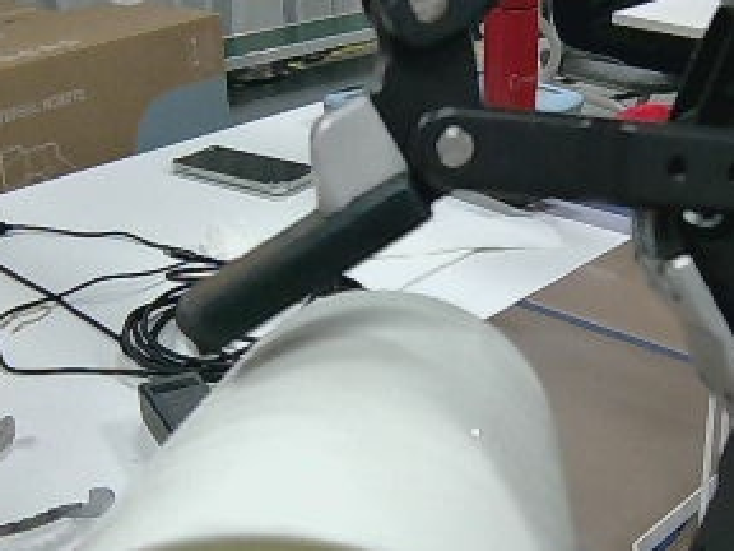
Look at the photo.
Looking through the camera, pixel (386, 348) is about 18 centimeters away.
Looking through the camera, pixel (189, 144) is about 151 centimeters away.
Looking through the camera, pixel (174, 514) is about 14 centimeters away.
Looking through the camera, pixel (138, 506) is about 15 centimeters away.
Looking through the camera, pixel (337, 358) is about 18 centimeters away.
Looking through the camera, pixel (179, 220) is about 126 centimeters away.
